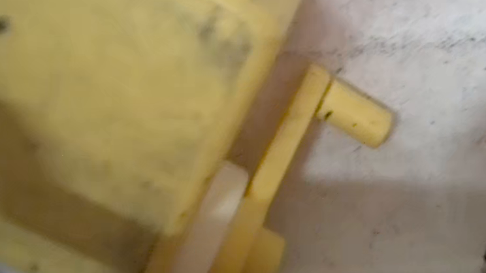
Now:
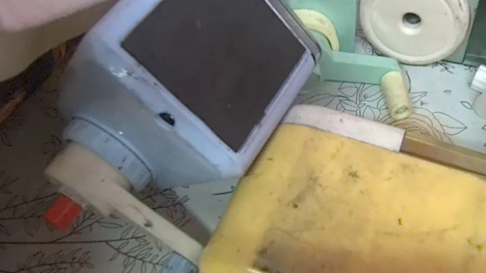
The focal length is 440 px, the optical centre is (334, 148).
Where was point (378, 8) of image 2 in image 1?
out of view
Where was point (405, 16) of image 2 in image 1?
out of view
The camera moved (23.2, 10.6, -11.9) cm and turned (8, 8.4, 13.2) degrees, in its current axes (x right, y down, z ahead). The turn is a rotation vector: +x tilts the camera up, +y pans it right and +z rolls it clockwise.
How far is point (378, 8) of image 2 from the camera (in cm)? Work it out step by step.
Same point in image 1: out of view, so can't triangulate
Estimated depth ≈ 18.9 cm
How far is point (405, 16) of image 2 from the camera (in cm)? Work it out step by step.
Same point in image 1: out of view, so can't triangulate
Estimated depth ≈ 19.1 cm
